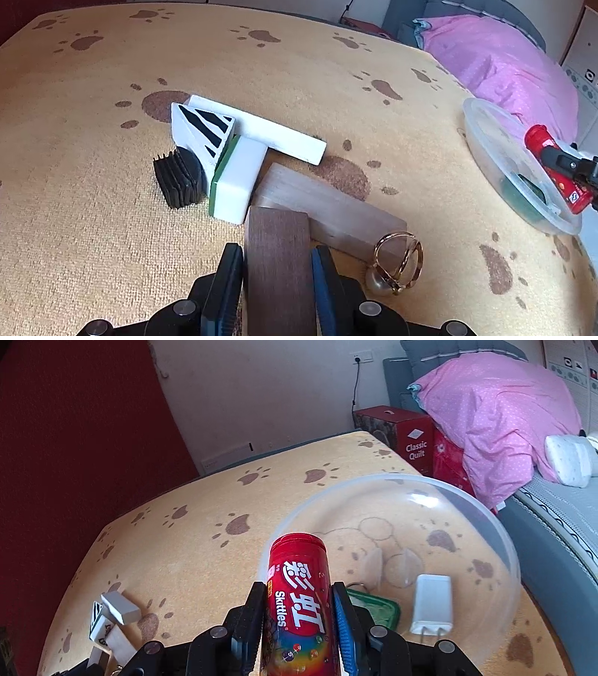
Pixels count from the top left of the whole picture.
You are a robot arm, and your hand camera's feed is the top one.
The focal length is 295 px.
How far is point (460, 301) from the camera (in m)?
0.145
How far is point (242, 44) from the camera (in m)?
0.308
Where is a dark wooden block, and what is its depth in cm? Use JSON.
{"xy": [278, 268], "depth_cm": 11.4}
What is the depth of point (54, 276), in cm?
10.4
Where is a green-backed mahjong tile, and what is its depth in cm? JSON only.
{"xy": [237, 184], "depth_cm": 13.4}
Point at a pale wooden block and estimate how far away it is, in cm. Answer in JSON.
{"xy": [336, 207], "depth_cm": 15.4}
